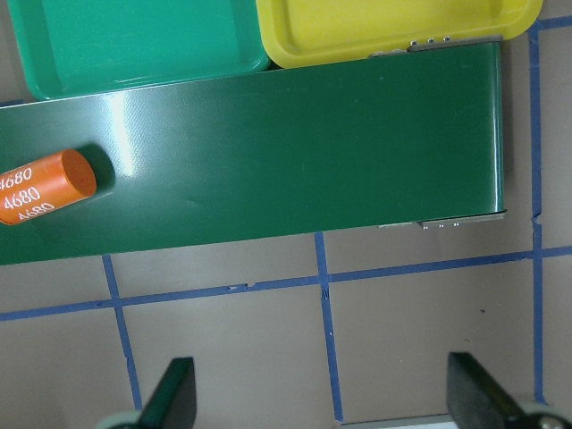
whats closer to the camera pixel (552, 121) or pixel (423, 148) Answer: Pixel (423, 148)
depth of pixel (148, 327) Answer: Around 50.0 cm
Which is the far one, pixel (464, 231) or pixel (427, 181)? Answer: Pixel (464, 231)
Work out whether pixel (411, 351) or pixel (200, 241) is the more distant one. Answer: Pixel (411, 351)
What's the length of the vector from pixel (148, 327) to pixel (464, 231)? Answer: Around 38.3 cm
